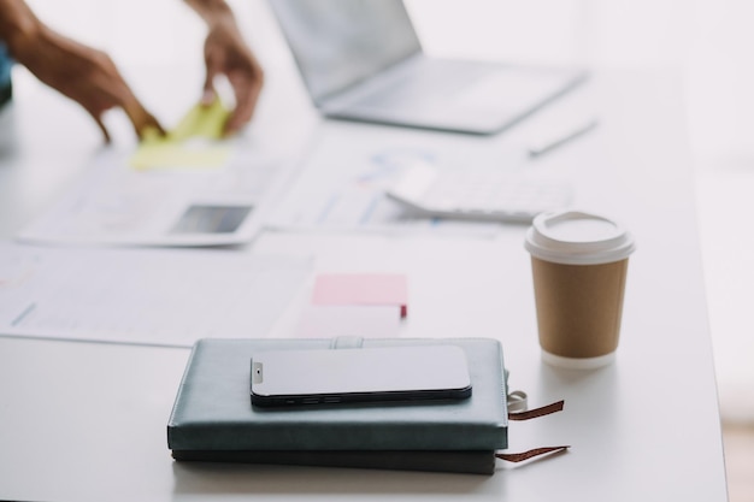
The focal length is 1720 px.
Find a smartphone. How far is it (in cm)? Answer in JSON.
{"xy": [358, 376], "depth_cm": 117.9}
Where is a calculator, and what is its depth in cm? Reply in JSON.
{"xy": [475, 195], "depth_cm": 158.9}
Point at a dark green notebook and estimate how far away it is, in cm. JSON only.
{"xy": [336, 427], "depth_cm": 113.8}
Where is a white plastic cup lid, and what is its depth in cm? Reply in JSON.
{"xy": [578, 238], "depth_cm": 123.8}
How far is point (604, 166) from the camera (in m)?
1.674
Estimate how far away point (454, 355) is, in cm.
119.7
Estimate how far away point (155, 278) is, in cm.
145.3
